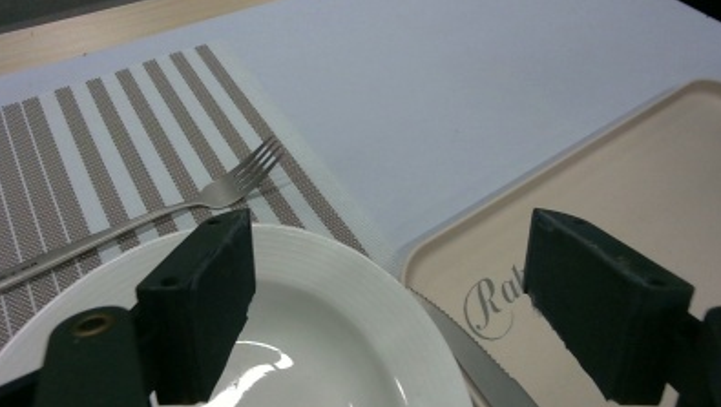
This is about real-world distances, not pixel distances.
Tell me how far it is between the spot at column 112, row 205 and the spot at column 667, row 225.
about 376 millimeters
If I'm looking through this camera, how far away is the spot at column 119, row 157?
about 274 millimeters
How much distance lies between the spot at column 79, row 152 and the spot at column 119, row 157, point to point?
about 28 millimeters
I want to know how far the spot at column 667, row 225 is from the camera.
about 277 millimeters
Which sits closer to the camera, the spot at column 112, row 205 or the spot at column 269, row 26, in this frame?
the spot at column 112, row 205
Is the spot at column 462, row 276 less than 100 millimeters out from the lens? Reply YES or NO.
NO
